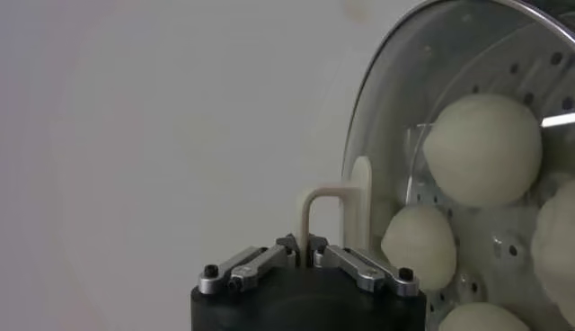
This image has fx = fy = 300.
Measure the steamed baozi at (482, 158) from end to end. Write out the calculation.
Physical span ≈ 7.7 cm
Endpoints: (482, 93), (482, 207)
Apparent span = 207 − 93 = 114 px
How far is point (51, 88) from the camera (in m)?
0.47
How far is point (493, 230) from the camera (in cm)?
21.8
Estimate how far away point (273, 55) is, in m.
0.50
